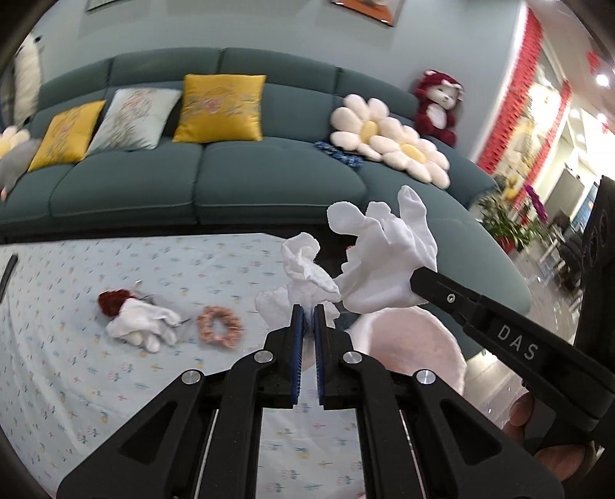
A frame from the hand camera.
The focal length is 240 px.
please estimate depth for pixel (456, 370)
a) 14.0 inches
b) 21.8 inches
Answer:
a
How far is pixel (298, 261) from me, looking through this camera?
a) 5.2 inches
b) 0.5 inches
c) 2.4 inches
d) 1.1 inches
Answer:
a
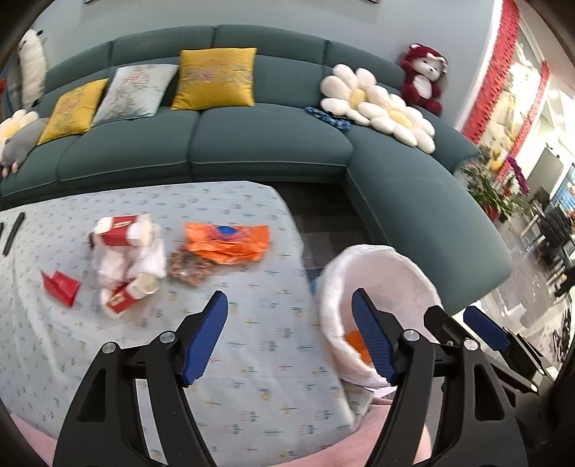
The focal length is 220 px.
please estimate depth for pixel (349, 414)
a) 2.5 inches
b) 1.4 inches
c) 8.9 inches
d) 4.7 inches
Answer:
c
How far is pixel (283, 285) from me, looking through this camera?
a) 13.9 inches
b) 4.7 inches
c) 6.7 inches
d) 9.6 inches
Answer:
a
